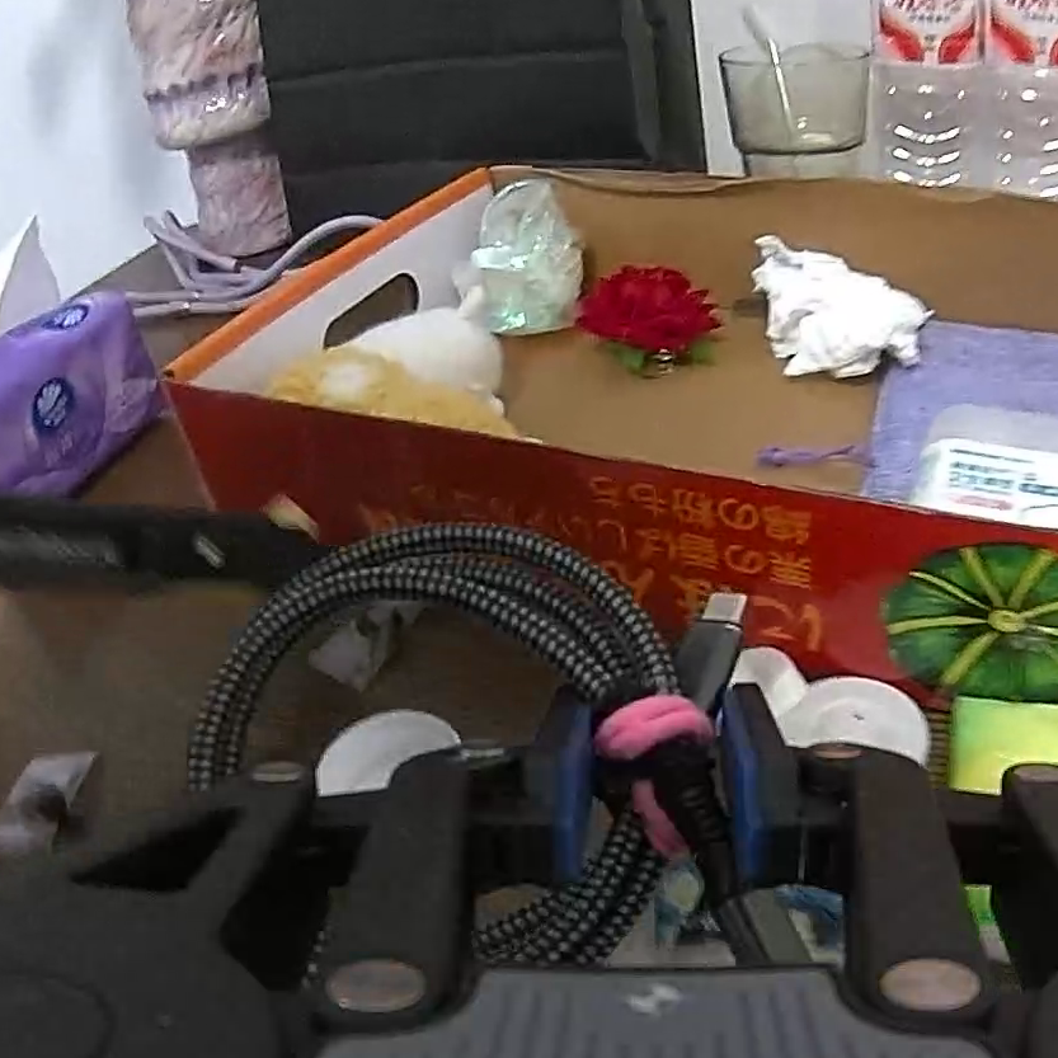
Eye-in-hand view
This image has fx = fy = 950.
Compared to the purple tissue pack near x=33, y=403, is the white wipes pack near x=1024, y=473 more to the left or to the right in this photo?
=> right
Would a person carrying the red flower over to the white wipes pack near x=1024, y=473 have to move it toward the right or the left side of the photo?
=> right
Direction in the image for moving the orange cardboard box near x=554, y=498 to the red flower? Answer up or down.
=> up
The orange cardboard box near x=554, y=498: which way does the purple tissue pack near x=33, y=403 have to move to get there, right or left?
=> right
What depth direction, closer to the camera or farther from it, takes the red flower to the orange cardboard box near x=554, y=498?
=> closer
